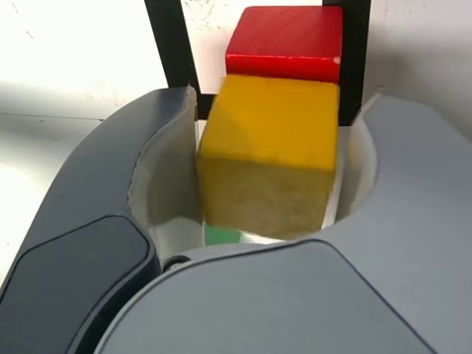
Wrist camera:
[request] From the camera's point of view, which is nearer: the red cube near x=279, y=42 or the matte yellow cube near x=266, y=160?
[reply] It's the matte yellow cube.
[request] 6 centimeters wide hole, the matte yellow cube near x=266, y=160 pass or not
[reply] yep
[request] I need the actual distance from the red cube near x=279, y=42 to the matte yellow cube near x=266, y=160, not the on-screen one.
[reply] 0.052 meters
